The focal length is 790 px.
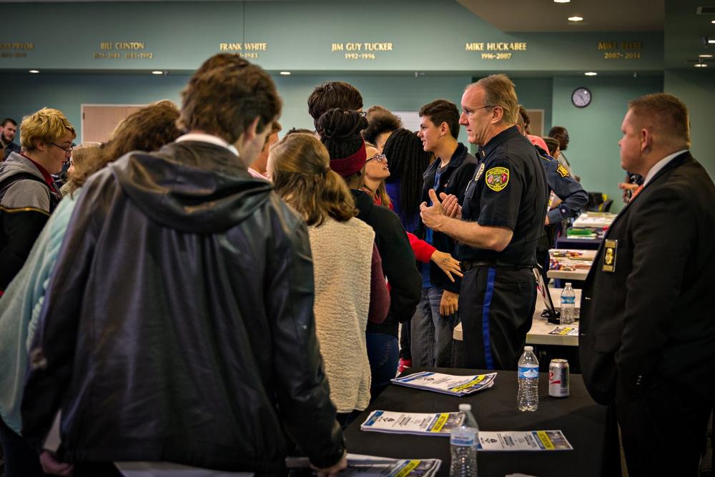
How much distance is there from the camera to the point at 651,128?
7.98ft

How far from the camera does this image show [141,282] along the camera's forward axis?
1454 millimetres

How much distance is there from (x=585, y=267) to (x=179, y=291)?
4367mm

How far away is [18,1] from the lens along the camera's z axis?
11195mm

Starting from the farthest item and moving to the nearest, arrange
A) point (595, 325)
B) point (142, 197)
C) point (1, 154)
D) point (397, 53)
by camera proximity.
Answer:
point (397, 53), point (1, 154), point (595, 325), point (142, 197)

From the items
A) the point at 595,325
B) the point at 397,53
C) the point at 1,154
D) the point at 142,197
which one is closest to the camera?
the point at 142,197

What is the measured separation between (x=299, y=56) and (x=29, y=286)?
9463 mm

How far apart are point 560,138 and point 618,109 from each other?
3720mm

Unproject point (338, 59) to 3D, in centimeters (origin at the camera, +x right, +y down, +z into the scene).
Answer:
(-26, -245, 1077)

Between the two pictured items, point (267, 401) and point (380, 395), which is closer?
point (267, 401)

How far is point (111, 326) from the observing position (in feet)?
4.78

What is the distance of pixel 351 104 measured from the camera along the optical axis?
11.3 feet

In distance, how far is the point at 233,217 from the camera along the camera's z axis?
1.47m

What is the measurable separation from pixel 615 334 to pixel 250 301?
1296 mm

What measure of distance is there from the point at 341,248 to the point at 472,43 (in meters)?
8.95

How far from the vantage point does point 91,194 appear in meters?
1.49

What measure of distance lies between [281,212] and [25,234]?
1.36 m

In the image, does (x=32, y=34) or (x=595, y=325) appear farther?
(x=32, y=34)

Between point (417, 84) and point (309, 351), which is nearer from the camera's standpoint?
point (309, 351)

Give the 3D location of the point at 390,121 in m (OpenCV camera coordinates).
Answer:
(0.18, -0.64, 4.32)

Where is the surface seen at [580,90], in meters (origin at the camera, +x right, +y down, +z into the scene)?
(3.35, -2.23, 11.83)

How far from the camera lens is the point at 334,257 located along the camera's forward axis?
2.18m

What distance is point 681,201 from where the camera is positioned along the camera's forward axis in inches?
88.6
